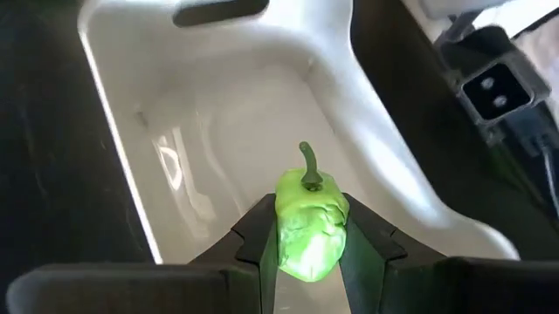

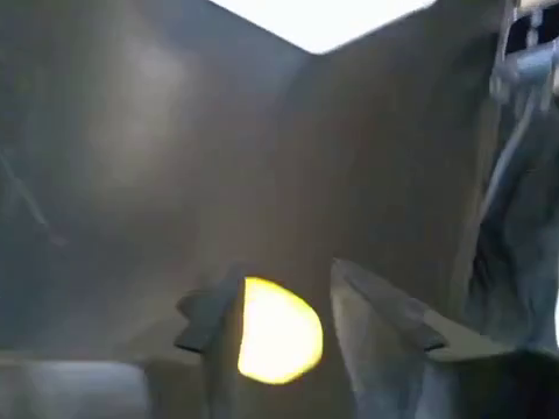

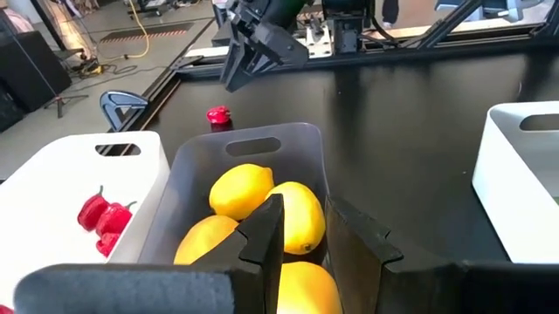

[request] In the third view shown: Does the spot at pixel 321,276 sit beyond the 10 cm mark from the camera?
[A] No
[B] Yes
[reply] B
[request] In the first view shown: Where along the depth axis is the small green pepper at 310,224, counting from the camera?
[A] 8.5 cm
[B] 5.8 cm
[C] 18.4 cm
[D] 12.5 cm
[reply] A
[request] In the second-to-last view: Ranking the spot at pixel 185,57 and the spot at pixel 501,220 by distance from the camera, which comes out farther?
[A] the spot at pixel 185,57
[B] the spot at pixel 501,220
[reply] B
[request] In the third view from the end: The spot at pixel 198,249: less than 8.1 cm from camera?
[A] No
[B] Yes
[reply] A
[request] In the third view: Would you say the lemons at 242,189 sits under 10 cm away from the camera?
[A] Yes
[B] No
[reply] B
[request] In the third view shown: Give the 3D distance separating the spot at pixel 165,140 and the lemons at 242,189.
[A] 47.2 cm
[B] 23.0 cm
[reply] B
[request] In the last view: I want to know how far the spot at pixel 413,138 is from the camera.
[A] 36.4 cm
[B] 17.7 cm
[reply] A
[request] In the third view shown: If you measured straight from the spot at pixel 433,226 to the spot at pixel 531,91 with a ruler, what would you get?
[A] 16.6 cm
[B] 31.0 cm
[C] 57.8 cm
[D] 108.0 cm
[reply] B
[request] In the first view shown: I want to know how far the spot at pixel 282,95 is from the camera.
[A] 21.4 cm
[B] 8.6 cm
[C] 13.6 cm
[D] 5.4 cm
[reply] A
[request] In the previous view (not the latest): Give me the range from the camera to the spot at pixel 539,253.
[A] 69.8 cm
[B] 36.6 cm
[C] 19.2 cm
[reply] B
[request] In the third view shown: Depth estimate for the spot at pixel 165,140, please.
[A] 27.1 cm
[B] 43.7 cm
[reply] B
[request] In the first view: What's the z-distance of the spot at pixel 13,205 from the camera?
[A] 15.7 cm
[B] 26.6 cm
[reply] A
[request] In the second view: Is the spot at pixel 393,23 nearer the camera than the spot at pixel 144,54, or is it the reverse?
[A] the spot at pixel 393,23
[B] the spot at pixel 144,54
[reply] B
